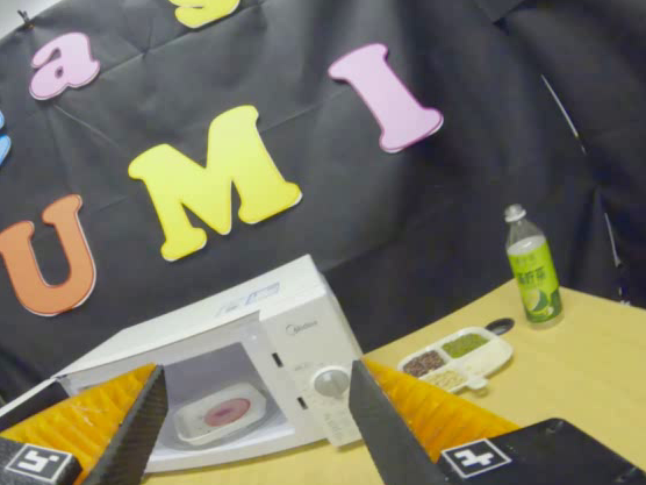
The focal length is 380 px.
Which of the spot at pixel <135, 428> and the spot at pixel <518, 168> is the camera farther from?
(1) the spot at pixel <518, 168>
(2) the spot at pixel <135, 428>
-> (1)
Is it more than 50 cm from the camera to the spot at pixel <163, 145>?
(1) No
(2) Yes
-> (2)
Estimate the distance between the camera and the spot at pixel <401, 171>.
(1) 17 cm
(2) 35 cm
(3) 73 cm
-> (3)
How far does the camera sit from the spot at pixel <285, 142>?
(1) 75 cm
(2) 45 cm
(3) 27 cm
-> (1)
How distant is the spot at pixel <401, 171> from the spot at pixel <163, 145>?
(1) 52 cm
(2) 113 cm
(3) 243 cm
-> (1)
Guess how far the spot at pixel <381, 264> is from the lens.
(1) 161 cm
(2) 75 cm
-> (2)
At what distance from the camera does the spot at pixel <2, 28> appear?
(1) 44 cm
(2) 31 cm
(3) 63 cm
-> (3)
